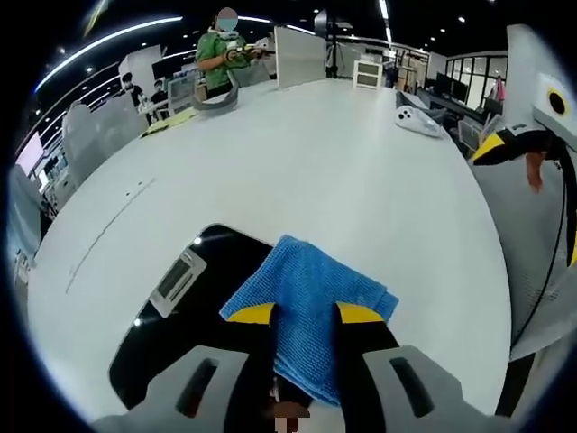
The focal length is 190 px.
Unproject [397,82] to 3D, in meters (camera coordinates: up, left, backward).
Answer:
(4.364, -3.099, -4.249)

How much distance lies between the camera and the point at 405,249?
0.168 m

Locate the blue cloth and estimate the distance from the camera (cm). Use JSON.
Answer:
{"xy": [306, 294], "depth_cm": 12.3}

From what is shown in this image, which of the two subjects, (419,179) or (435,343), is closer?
(435,343)

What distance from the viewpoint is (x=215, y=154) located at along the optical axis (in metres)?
0.315

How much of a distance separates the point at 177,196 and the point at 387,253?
11.00 inches

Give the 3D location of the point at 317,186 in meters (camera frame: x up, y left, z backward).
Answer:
(0.043, -0.024, -0.236)

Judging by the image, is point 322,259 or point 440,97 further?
point 440,97

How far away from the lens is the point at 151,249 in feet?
0.572

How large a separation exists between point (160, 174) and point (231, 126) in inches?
8.68

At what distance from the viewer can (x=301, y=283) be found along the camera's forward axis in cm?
12.8

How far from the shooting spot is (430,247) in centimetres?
16.6

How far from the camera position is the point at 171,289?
0.138 meters

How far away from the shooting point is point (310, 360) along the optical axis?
9.4 centimetres

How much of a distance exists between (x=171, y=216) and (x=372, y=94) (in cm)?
101.3

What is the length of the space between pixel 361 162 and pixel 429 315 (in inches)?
9.05

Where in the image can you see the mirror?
[172,329]

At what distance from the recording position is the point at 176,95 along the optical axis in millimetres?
1749

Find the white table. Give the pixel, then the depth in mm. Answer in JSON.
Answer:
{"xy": [316, 171], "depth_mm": 257}

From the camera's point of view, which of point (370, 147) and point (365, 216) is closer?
point (365, 216)
